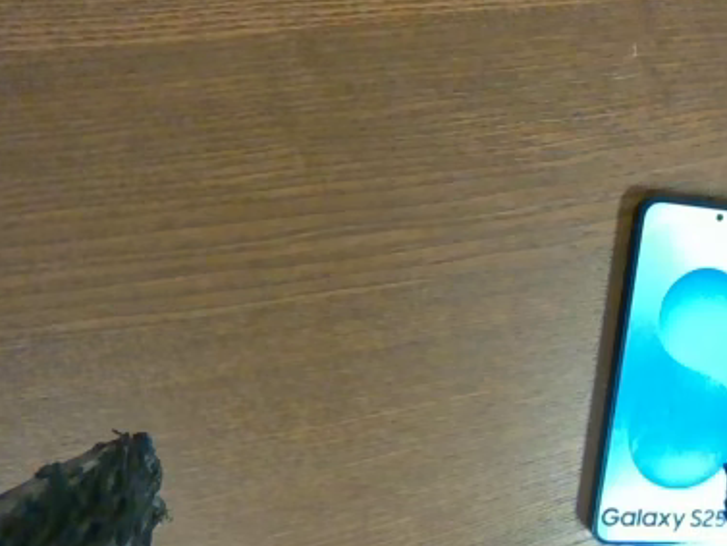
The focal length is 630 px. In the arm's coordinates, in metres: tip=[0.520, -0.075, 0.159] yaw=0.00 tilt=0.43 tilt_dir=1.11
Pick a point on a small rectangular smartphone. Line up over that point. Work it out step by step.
Small rectangular smartphone: at (708, 257)
Where the gripper would land: (370, 304)
Gap right in the picture: about 0.149 m
Gap up in the picture: about 0.020 m
Picture right, in the arm's axes = (cos(yaw), sin(yaw)) = (cos(0.00), sin(0.00)) = (1.000, 0.000)
Picture up, in the arm's axes = (-sin(yaw), cos(yaw)) = (0.000, 1.000)
Move = gap right * picture right + gap up * picture up = 0.149 * (1.000, 0.000) + 0.020 * (0.000, 1.000) = (0.149, 0.020) m
Goal = tip + move = (0.520, -0.075) + (0.149, 0.020) = (0.669, -0.055) m
Length of the move = sqrt(0.149^2 + 0.020^2) = 0.150 m
Lined up already (within 0.02 m)? 0.150 >= 0.02, so no
